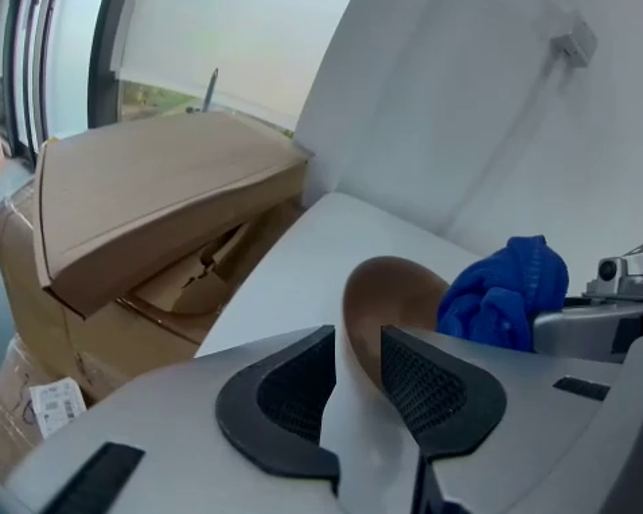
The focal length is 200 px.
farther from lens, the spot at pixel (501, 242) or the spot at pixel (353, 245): spot at pixel (501, 242)
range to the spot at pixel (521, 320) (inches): 3
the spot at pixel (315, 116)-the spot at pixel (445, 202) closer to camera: spot at pixel (315, 116)
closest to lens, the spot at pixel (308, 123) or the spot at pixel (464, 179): spot at pixel (308, 123)
